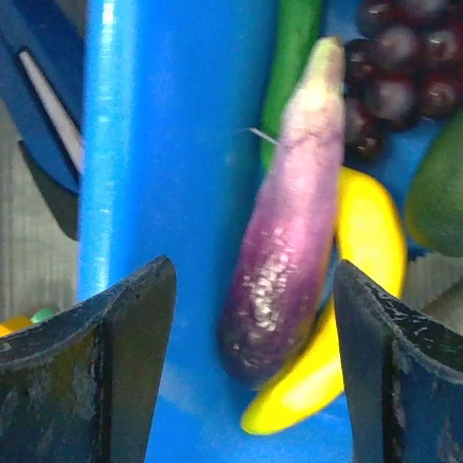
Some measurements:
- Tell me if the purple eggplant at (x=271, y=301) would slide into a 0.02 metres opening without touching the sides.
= no
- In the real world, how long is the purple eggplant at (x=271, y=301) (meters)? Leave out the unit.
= 0.164
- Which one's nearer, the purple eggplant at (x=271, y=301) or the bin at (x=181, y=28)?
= bin
